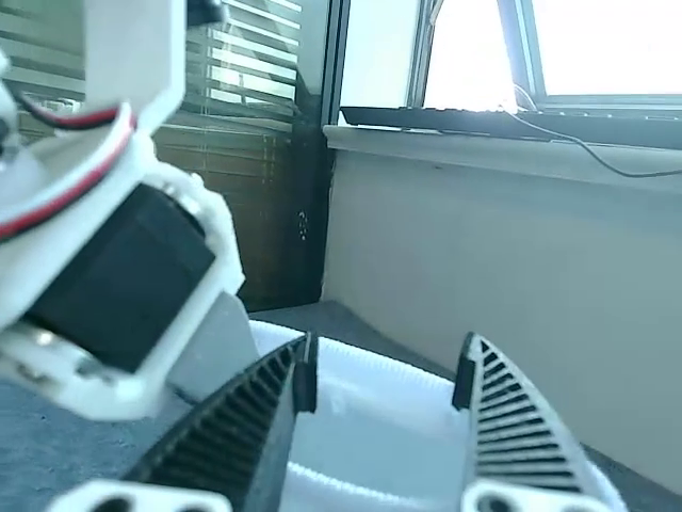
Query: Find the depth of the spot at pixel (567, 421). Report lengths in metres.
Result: About 0.457 metres
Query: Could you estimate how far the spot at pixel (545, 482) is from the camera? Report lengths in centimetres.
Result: About 7.8 centimetres
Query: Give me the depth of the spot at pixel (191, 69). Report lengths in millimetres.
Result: About 618 millimetres
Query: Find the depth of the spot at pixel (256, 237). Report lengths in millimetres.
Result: About 707 millimetres
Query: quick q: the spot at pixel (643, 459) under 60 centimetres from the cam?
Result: Yes
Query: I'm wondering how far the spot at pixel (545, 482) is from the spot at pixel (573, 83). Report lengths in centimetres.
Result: About 78.3 centimetres
